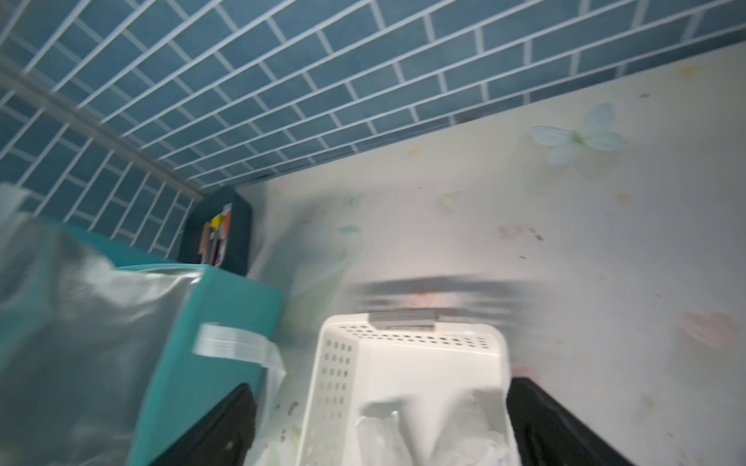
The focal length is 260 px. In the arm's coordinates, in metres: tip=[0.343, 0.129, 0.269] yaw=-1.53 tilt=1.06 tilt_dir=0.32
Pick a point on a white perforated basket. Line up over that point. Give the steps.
White perforated basket: pixel (408, 361)
Going straight down, the gripper lands at: (475, 402)
Error right in the image ~ -0.078 m
Error up in the image ~ 0.044 m
Image right, in the arm's axes = (cos(yaw), sin(yaw)) = (cos(-1.53), sin(-1.53)) = (0.041, -0.999)
Image up, in the arm's axes = (-sin(yaw), cos(yaw)) = (0.999, 0.041)
Move = error right * image right + error up * image up = -0.078 * (0.041, -0.999) + 0.044 * (0.999, 0.041) = (0.041, 0.080) m
Goal = tip + move = (0.343, 0.129) + (0.041, 0.080) = (0.384, 0.209) m
Distance to move = sqrt(0.041**2 + 0.080**2) = 0.090 m
Lined up to begin with (within 0.02 m)? 0.090 >= 0.02, so no
